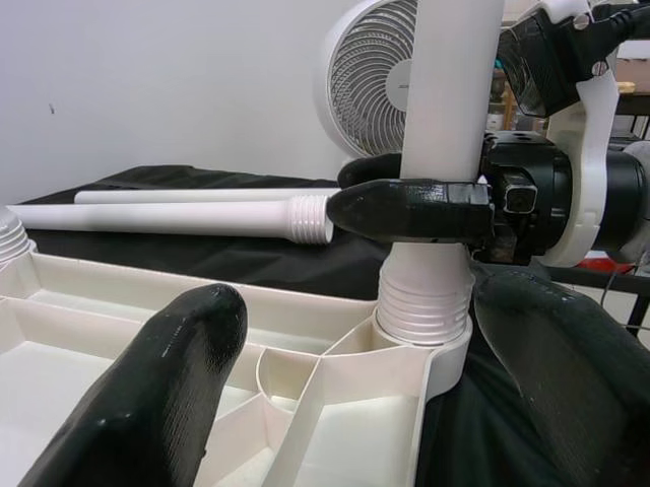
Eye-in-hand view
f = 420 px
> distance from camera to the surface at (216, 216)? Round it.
Roughly 42cm.
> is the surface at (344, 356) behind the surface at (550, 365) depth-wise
Yes.
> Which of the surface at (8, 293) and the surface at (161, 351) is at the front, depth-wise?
The surface at (161, 351).
